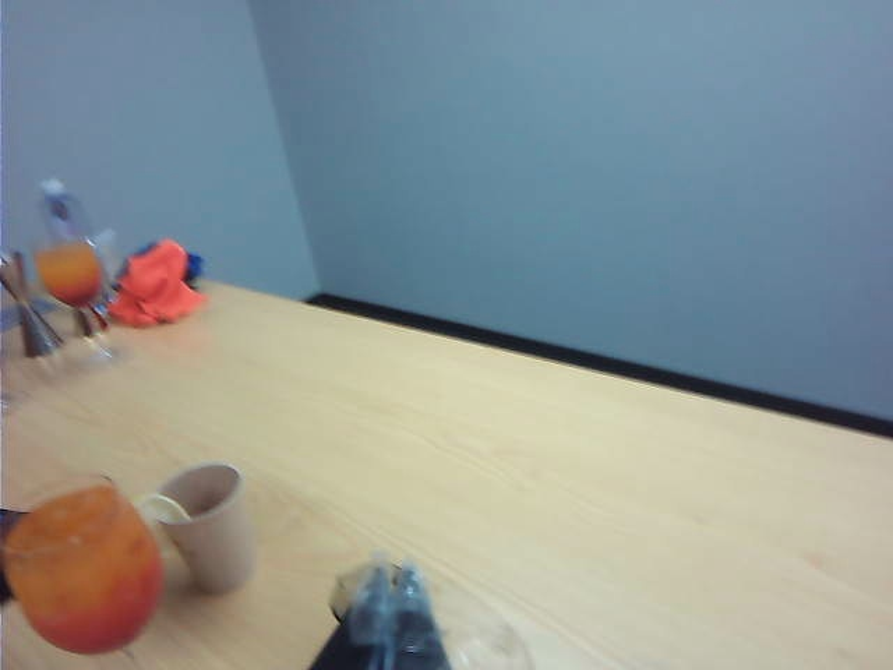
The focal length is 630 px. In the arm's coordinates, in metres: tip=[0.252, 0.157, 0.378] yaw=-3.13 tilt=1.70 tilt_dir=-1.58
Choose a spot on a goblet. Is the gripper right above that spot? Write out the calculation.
Goblet: pixel (78, 567)
Where the gripper would land: below the picture
Error right in the picture ≈ -0.224 m
Error up in the picture ≈ 0.198 m
Picture right, in the arm's axes = (cos(yaw), sin(yaw)) = (cos(-3.13), sin(-3.13)) = (-1.000, -0.012)
Picture up, in the arm's axes = (-sin(yaw), cos(yaw)) = (0.012, -1.000)
Move = error right × picture right + error up × picture up = -0.224 × (-1.000, -0.012) + 0.198 × (0.012, -1.000) = (0.226, -0.195) m
Goal = tip + move = (0.252, 0.157) + (0.226, -0.195) = (0.478, -0.038) m
Distance to move = √(0.226² + (-0.195)²) = 0.298 m
Lined up (within 0.02 m)? 0.298 ≥ 0.02, so no
